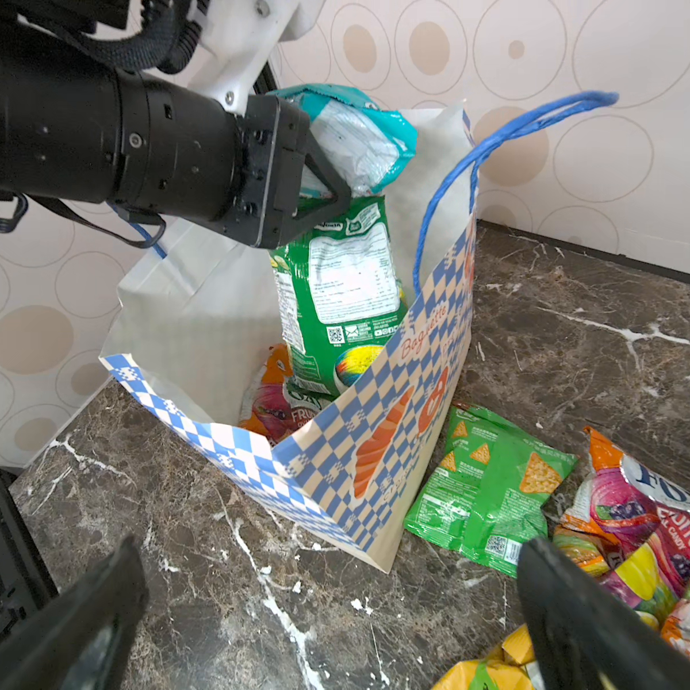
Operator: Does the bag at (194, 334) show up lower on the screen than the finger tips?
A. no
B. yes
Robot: A
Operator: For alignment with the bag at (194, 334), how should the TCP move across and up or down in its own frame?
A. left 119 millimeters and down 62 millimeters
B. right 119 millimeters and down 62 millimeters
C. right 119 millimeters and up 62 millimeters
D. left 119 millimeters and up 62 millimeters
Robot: A
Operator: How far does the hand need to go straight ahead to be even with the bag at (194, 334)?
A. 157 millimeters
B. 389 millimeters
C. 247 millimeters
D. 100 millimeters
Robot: C
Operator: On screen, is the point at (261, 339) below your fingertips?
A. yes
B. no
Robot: B
